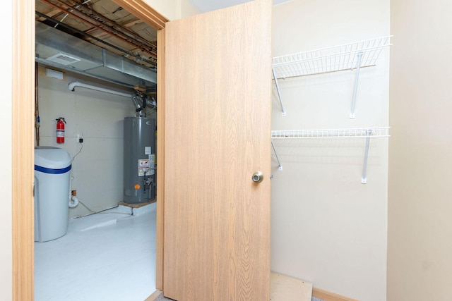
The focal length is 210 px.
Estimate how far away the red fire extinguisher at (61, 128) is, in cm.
287.3
